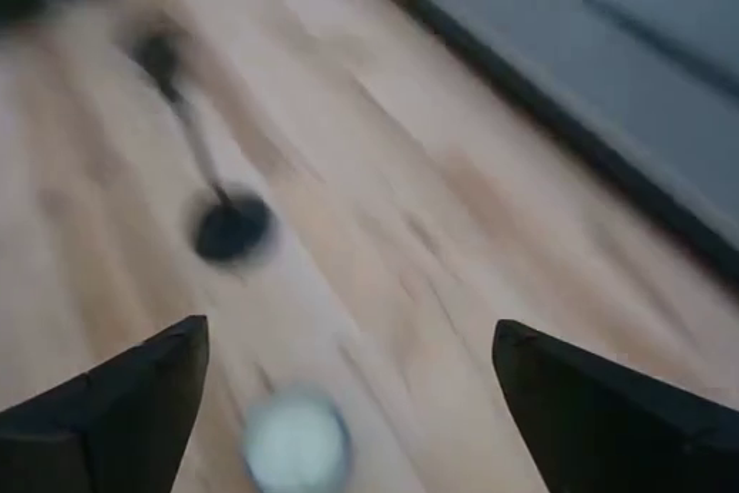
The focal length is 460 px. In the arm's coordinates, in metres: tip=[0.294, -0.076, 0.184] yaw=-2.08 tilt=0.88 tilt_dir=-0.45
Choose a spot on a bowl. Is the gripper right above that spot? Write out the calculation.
Bowl: at (298, 445)
Where the gripper would land: (353, 447)
Gap right in the image ≈ -0.029 m
Gap up in the image ≈ -0.003 m
Image right, in the arm's axes = (cos(yaw), sin(yaw)) = (cos(-2.08), sin(-2.08)) = (-0.487, -0.873)
Image up, in the arm's axes = (-sin(yaw), cos(yaw)) = (0.873, -0.487)
Move = gap right * image right + gap up * image up = -0.029 * (-0.487, -0.873) + (-0.003) * (0.873, -0.487) = (0.012, 0.027) m
Goal = tip + move = (0.294, -0.076) + (0.012, 0.027) = (0.306, -0.049) m
Length of the move = sqrt(0.012^2 + 0.027^2) = 0.030 m
Lined up (within 0.02 m)? 0.030 >= 0.02, so no
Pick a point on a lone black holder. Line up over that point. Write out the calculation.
Lone black holder: at (210, 170)
Where the gripper would land: (353, 447)
Gap right in the image ≈ -0.110 m
Gap up in the image ≈ 0.218 m
Image right, in the arm's axes = (cos(yaw), sin(yaw)) = (cos(-2.08), sin(-2.08)) = (-0.487, -0.873)
Image up, in the arm's axes = (-sin(yaw), cos(yaw)) = (0.873, -0.487)
Move = gap right * image right + gap up * image up = -0.110 * (-0.487, -0.873) + 0.218 * (0.873, -0.487) = (0.244, -0.010) m
Goal = tip + move = (0.294, -0.076) + (0.244, -0.010) = (0.538, -0.086) m
Length of the move = sqrt(0.244^2 + (-0.010)^2) = 0.244 m
Lined up already (within 0.02 m)? 0.244 >= 0.02, so no
